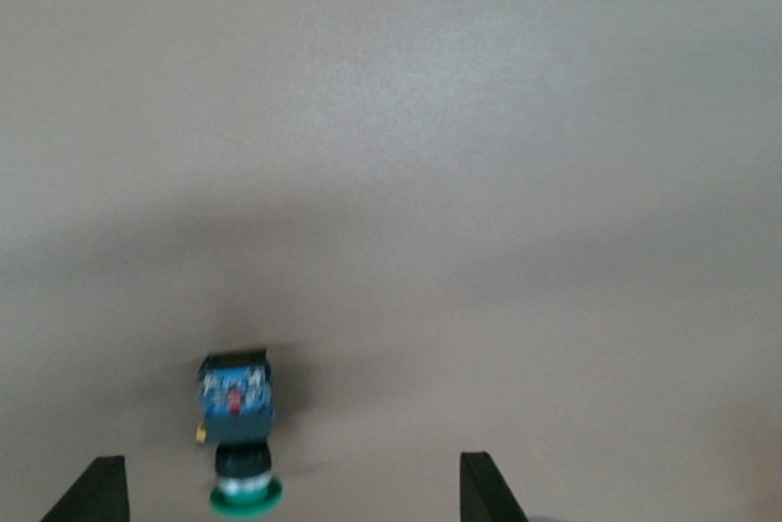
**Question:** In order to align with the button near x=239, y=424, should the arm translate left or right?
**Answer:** left

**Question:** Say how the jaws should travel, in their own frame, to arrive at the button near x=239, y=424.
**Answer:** left: 3.4 centimeters, down: 3.7 centimeters, forward: 11.6 centimeters

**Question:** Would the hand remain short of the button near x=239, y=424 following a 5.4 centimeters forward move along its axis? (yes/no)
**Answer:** yes

